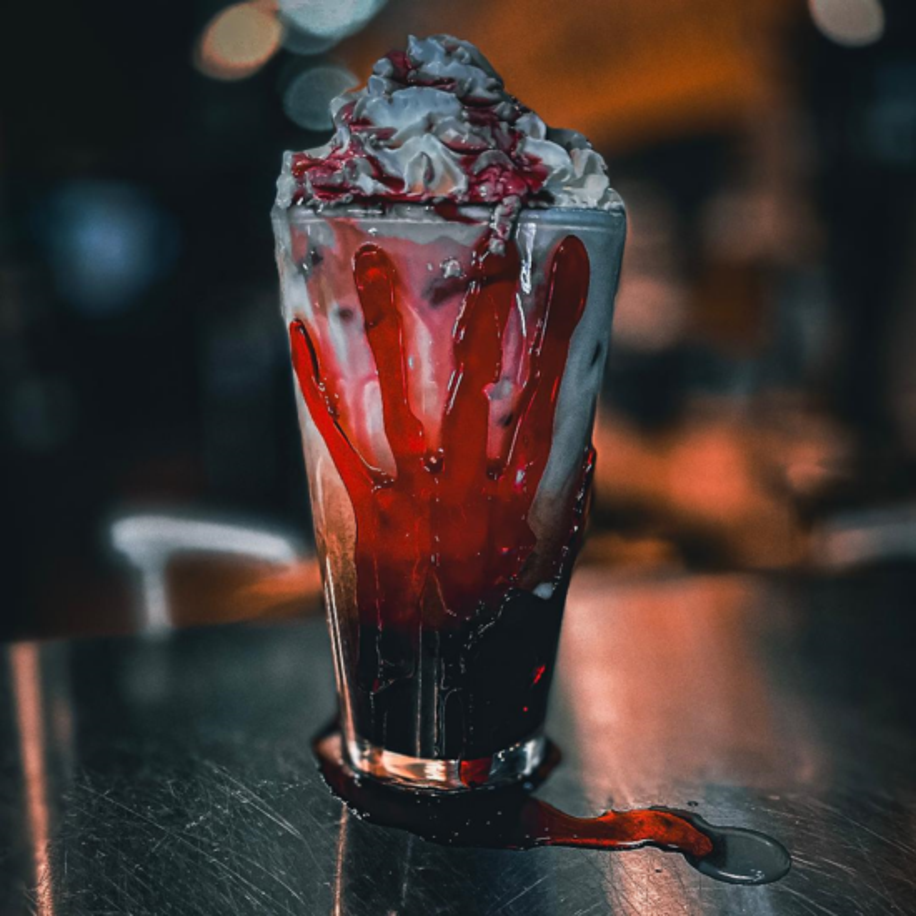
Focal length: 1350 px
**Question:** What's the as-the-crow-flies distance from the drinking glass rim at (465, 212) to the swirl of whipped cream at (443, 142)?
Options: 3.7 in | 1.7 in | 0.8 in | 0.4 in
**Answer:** 0.8 in

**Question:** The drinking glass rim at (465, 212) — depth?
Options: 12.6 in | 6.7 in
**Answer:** 12.6 in

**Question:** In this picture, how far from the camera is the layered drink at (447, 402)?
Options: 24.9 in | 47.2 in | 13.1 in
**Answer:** 13.1 in

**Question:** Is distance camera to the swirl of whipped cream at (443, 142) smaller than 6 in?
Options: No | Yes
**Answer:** No

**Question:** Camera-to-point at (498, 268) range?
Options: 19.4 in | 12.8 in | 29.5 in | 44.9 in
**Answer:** 12.8 in

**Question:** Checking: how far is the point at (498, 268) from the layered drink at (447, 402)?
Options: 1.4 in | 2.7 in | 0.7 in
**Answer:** 1.4 in

